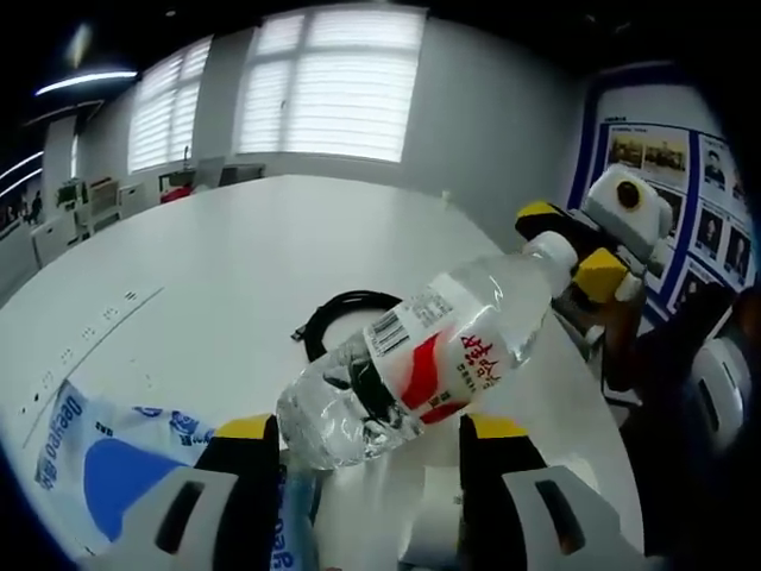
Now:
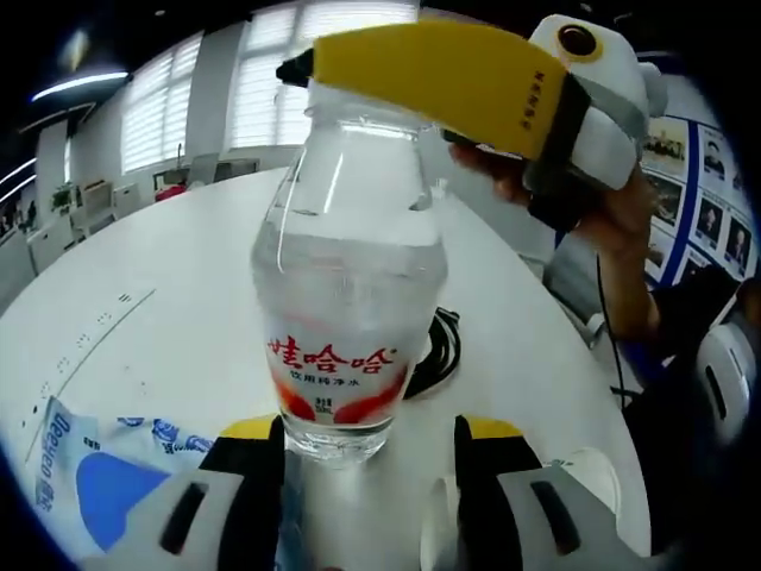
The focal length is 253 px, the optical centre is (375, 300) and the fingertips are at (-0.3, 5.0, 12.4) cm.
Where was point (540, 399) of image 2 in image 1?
[536, 406]
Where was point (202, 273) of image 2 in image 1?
[207, 274]
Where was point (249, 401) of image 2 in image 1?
[263, 395]
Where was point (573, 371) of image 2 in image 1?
[570, 380]
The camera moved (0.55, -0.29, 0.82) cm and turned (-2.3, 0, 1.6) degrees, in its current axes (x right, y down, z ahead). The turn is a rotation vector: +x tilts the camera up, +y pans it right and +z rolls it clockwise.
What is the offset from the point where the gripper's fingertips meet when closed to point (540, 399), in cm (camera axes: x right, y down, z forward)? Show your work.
Match in image 1: (536, 406)
Lens distortion: too large to triangulate
Depth ≈ 17.4 cm
Right of the camera ≈ 14.4 cm
Down from the camera ≈ 8.6 cm
From the fingertips = (right, down, depth) − fingertips = (14.4, 8.6, 17.4) − (-0.3, 5.0, 12.4) = (14.7, 3.6, 5.0) cm
Would the fingertips close on that exact spot? no
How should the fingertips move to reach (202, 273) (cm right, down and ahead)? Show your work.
Match in image 1: (207, 274)
Lens distortion: too large to triangulate
Depth ≈ 26.3 cm
Right of the camera ≈ -21.8 cm
Down from the camera ≈ -3.5 cm
From the fingertips = (right, down, depth) − fingertips = (-21.8, -3.5, 26.3) − (-0.3, 5.0, 12.4) = (-21.5, -8.5, 13.9) cm
Would the fingertips close on that exact spot? no
